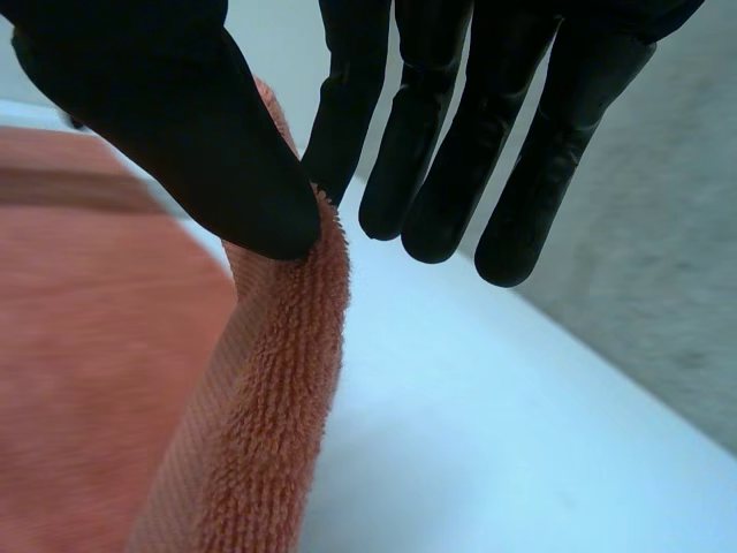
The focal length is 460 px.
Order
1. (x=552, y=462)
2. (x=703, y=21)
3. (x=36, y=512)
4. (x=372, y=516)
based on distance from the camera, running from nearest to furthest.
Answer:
(x=36, y=512)
(x=372, y=516)
(x=552, y=462)
(x=703, y=21)

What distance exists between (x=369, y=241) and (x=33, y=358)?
46.3 centimetres

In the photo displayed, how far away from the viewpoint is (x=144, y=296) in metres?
0.350

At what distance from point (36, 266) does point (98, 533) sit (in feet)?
0.716

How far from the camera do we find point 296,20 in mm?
812

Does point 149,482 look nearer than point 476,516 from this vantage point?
Yes

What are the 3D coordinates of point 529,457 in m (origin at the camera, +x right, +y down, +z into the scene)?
(0.142, 0.159, 0.388)

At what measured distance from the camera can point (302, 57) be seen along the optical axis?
854mm

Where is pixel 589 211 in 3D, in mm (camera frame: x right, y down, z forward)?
(328, -89, 659)

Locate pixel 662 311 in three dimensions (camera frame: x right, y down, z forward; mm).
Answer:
(402, 53, 607)

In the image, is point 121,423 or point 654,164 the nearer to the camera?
point 121,423

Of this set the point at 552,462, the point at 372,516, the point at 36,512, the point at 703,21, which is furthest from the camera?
the point at 703,21

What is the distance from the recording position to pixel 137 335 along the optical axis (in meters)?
0.313

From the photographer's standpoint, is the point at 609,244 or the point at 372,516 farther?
the point at 609,244

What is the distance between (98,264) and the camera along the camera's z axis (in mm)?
364

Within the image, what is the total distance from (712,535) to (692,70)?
0.526 metres

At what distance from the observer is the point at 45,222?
0.384 m

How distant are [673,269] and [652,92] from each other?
236mm

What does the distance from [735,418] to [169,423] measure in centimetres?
66.0

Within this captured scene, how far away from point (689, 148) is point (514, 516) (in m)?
0.519

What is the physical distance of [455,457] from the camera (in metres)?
0.350

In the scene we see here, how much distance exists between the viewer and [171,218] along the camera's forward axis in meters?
0.471

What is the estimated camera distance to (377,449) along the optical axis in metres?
0.324
